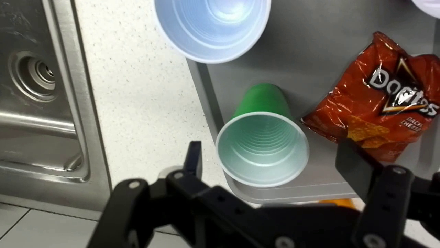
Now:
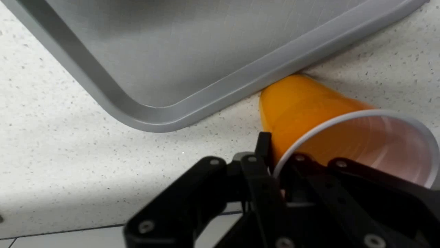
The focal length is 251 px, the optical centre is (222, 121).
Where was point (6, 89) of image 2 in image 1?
[174, 155]
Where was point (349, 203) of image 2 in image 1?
on the gripper
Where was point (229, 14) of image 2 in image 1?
[313, 164]
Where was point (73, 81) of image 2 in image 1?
[214, 163]
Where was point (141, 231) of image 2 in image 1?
on the gripper
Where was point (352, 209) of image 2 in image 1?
on the gripper
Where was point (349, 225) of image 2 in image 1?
on the gripper
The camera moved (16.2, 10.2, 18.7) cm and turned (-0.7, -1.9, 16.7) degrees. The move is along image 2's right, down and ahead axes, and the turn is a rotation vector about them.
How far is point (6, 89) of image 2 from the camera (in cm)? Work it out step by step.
Match in image 1: (174, 155)
Lens distortion: small
With the camera's turn undone = (174, 155) rotated by (0.7, 1.9, -16.7) degrees = (194, 163)
Parallax in x = 194 - 6 = 188 px
Pixels from centre = 194 - 222 = -28 px
Depth = (focal length · move right - pixels from centre · move ahead) / parallax = (251 · 16.2 - (-28) · 18.7) / 188 = (4066.2 - (-523.6)) / 188 = 4589.8 / 188 = 24.4 cm
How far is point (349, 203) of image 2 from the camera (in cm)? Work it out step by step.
Match in image 1: it moves with the camera, so can't triangulate
Depth ≈ 8.6 cm
